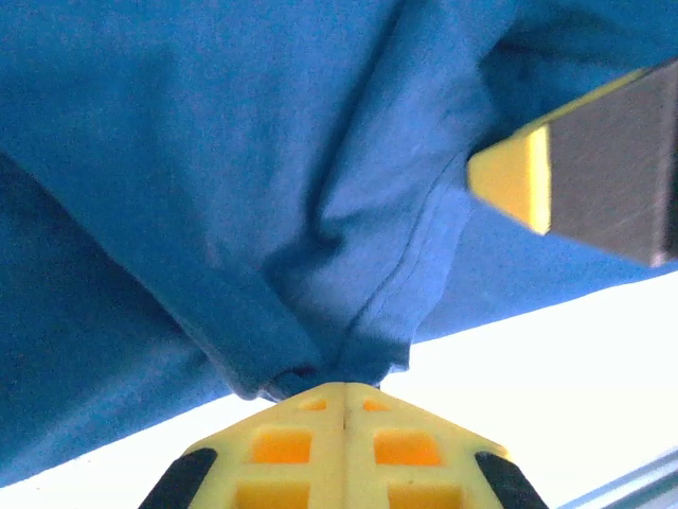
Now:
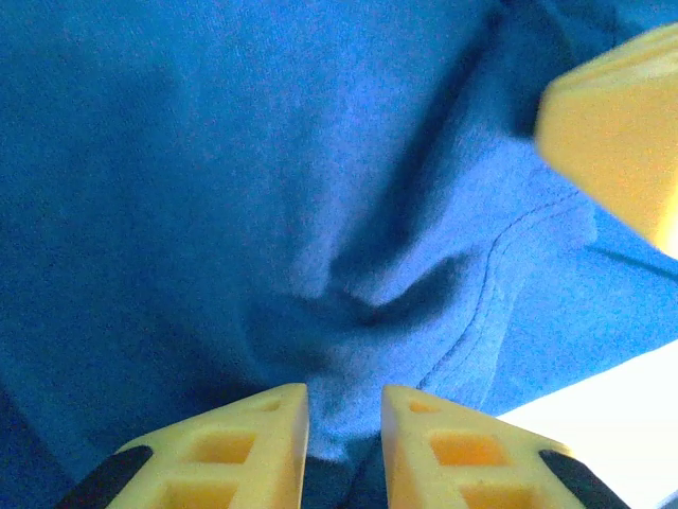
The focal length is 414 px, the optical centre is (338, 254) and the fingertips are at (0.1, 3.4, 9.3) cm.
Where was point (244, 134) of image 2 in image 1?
[229, 92]
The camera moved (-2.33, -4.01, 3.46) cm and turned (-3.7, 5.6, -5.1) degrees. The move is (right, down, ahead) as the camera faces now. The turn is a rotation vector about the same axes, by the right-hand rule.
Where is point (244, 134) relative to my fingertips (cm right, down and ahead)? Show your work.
Same point in image 1: (229, 92)
Lens distortion: small
With the camera's turn undone = (229, 92) rotated by (3.7, -5.6, 5.1) degrees = (198, 43)
Parallax in y = 43 - 134 = -91 px
Pixels from centre = 43 - 254 = -211 px
Depth = (focal length * move down - pixels from centre * move ahead) / parallax = (414 * (-4.01) - (-211) * 3.46) / (-91) = (-1660.14 - (-730.06)) / (-91) = -930.08 / (-91) = 10.2 cm
Right of the camera = (x - centre x) * depth / focal length = (244 - 338) * 10.2 / 414 = -2.3 cm
Down from the camera = (y - centre y) * depth / focal length = (134 - 254) * 10.2 / 414 = -3.0 cm
From the fingertips = (right, down, depth) - fingertips = (-2.3, -3.0, 10.2) - (0.1, 3.4, 9.3) = (-2.4, -6.4, 0.9) cm
Would closing now pinch that exact spot? no
